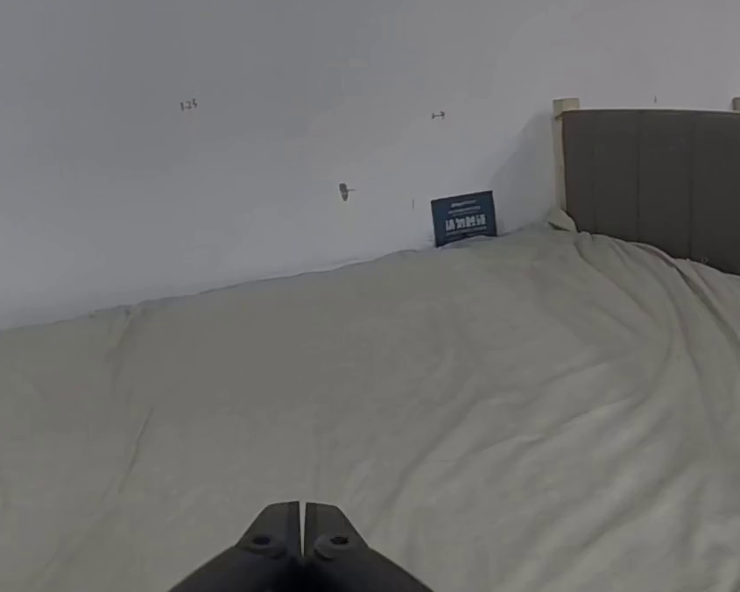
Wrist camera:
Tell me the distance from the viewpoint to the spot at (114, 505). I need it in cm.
45.3
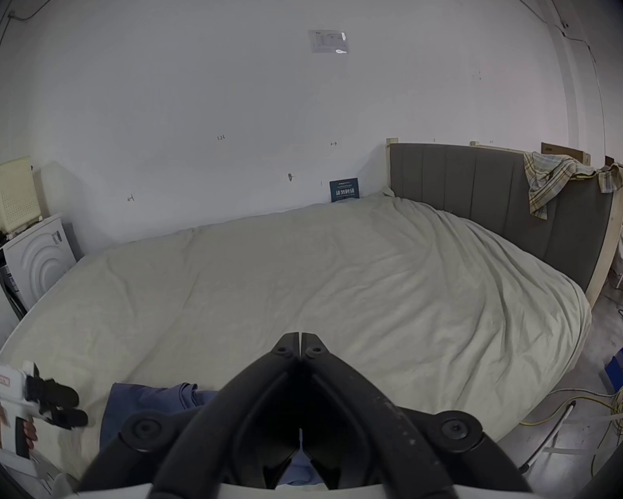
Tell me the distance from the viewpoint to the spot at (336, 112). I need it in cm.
108.5
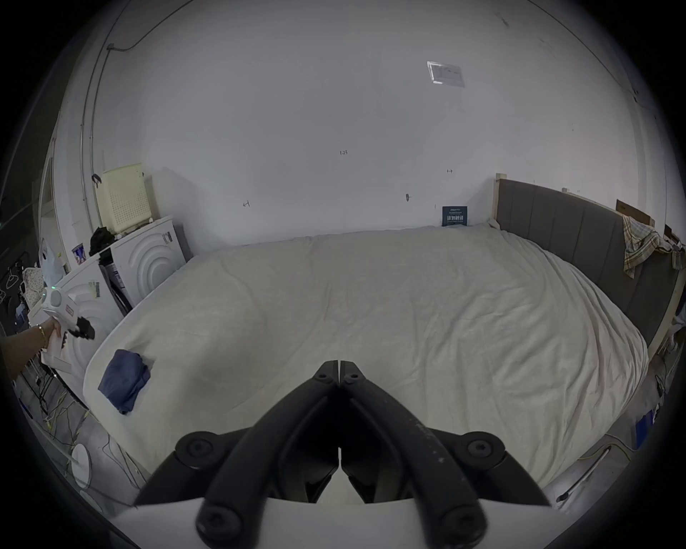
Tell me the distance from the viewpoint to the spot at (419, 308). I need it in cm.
48.5
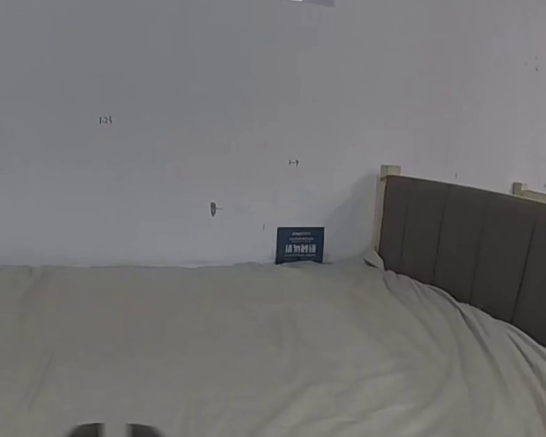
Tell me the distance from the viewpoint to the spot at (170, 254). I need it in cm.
123.8
